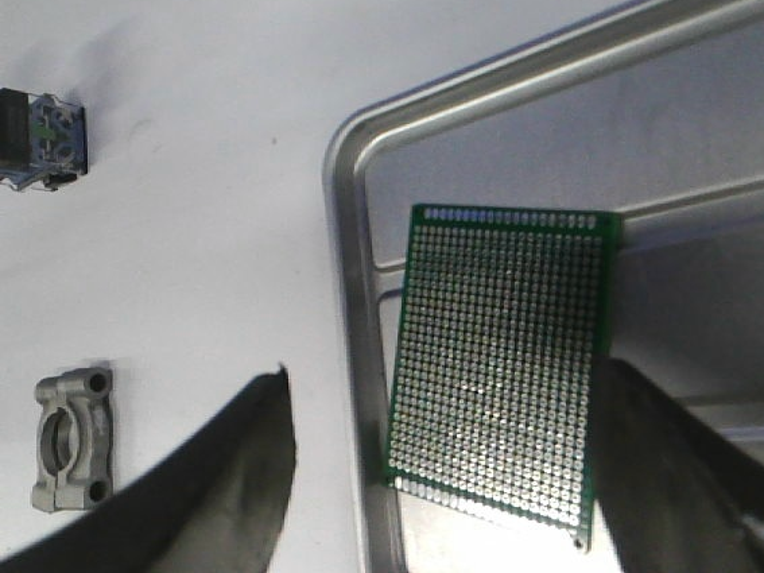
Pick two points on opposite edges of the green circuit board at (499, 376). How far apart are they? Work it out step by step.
Actual span ≈ 7.9 cm
Edges: (486, 516), (516, 209)
Span in pixels = √((516 − 486)² + (516 − 209)²) = 308 px
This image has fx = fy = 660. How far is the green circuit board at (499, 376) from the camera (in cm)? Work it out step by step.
Depth = focal length × actual span ÷ span in pixels = 660 × 7.9 ÷ 308 = 16.9 cm
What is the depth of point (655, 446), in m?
0.086
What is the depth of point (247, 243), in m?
0.234
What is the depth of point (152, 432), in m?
0.251
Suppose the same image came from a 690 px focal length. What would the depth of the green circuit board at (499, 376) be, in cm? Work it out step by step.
Depth = focal length × actual span ÷ span in pixels = 690 × 7.9 ÷ 308 = 17.7 cm
